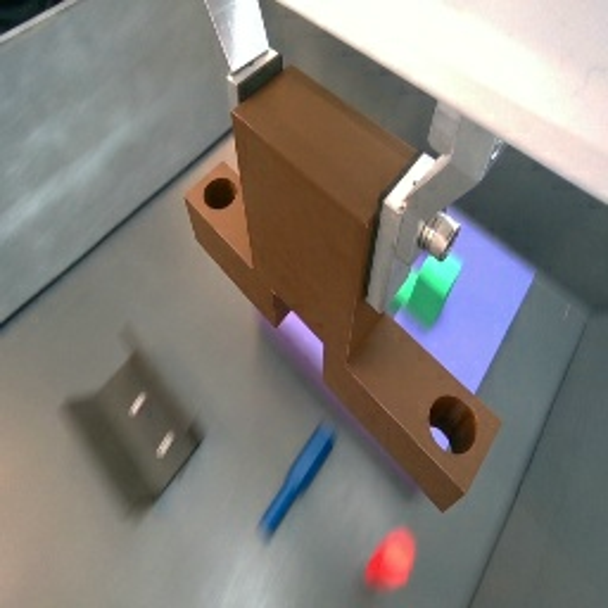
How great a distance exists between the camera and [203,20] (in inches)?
22.11

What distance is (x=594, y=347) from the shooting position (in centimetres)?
42.7

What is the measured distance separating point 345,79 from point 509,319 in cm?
35.7

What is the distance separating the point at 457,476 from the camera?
0.14m

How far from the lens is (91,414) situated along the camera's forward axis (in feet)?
1.28

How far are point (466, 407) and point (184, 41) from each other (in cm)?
56.6

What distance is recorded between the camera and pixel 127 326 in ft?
1.50

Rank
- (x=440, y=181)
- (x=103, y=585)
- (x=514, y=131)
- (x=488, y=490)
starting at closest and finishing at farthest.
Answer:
1. (x=514, y=131)
2. (x=440, y=181)
3. (x=103, y=585)
4. (x=488, y=490)

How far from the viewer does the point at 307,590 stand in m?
0.35

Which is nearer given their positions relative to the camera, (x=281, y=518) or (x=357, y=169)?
(x=357, y=169)

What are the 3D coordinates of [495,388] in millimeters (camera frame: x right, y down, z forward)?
(230, 74, 428)

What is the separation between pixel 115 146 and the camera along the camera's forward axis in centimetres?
50.9

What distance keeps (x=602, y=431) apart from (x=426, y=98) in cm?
35.7

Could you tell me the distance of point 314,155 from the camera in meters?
0.12

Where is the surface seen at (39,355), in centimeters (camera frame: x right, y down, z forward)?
(-31.0, 4.6, 44.1)

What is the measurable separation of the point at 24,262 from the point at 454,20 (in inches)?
21.44

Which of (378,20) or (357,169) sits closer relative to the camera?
(378,20)

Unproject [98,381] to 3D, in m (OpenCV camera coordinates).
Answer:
(-0.231, 0.068, 0.428)

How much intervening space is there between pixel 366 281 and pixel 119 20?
0.54 meters

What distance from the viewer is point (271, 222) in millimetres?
144

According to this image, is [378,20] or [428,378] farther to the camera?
[428,378]

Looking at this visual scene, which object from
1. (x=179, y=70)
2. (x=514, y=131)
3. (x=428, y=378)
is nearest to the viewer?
(x=514, y=131)

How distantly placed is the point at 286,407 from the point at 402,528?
0.15 meters
